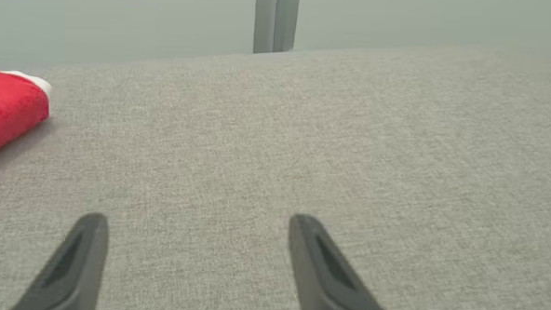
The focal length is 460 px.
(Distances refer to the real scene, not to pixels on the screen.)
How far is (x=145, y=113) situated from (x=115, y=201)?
90 mm

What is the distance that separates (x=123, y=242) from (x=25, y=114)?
0.11 m

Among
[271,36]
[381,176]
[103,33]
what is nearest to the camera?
[381,176]

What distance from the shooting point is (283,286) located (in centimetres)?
18.7

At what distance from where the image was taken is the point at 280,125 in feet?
0.95

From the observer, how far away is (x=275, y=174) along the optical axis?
24.6 cm

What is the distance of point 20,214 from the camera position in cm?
19.9

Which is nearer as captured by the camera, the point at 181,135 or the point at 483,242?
the point at 483,242

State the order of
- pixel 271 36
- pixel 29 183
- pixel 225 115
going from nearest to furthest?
pixel 29 183, pixel 225 115, pixel 271 36

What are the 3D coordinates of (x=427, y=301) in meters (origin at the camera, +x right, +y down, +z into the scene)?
(0.060, 0.058, 0.190)

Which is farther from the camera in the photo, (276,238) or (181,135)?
(181,135)

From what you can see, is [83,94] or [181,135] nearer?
[181,135]

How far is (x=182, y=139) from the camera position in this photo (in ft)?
0.87

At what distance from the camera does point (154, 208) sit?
215 millimetres

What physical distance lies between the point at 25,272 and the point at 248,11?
600 millimetres

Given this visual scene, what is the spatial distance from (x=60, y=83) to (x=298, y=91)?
173mm

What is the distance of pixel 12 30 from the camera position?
1.960 ft

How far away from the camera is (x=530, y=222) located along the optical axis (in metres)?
0.23

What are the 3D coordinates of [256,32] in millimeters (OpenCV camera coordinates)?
(-31, -187, 727)

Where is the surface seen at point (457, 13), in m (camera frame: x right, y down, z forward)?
(0.279, -0.219, 0.805)

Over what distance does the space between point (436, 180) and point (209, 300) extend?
139mm

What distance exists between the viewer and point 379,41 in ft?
2.61

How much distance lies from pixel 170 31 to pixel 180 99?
0.41 metres
